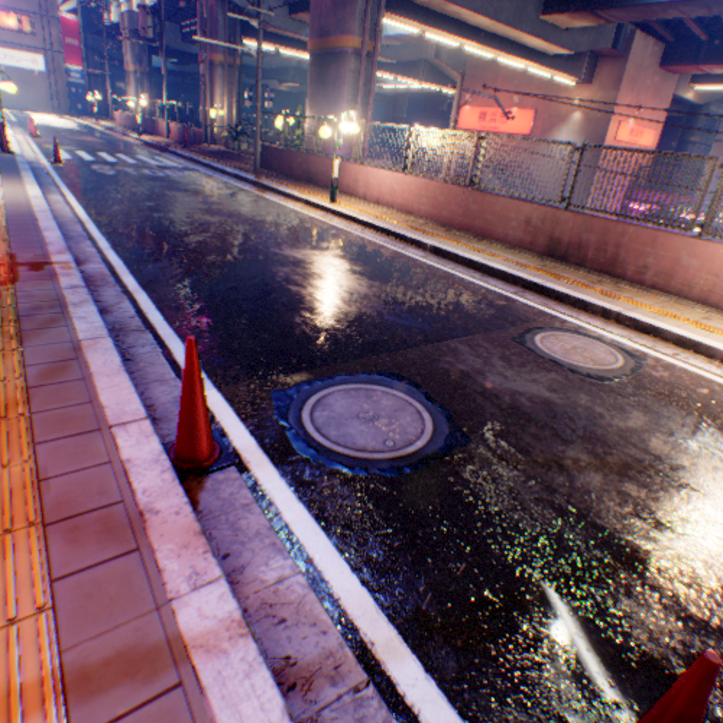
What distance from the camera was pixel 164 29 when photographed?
2728 cm

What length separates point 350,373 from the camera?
4.39 meters

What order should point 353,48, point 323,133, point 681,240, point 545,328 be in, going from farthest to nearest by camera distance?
point 353,48 → point 323,133 → point 681,240 → point 545,328

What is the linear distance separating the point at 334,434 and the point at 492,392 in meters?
1.68

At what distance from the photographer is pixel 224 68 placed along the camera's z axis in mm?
26441

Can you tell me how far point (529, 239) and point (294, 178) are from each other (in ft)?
36.1

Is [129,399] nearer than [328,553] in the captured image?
No

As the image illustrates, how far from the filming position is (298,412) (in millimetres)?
3721

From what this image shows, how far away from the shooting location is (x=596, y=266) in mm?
8550

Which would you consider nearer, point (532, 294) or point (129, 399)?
point (129, 399)

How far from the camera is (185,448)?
117 inches

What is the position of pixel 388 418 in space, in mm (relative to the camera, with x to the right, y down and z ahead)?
(227, 452, 3773)

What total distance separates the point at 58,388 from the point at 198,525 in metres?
1.71

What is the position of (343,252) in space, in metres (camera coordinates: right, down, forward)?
(-0.32, -2.10, 8.73)

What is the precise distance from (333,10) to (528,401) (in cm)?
1811

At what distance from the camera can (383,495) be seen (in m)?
2.99

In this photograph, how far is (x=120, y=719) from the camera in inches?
64.7

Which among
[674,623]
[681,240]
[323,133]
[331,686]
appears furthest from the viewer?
[323,133]

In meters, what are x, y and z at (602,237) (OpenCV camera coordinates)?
(4.56, -2.34, 8.35)

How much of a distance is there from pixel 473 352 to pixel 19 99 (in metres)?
61.0

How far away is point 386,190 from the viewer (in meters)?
13.2

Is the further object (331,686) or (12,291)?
(12,291)

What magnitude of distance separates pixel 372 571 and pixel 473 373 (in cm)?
262
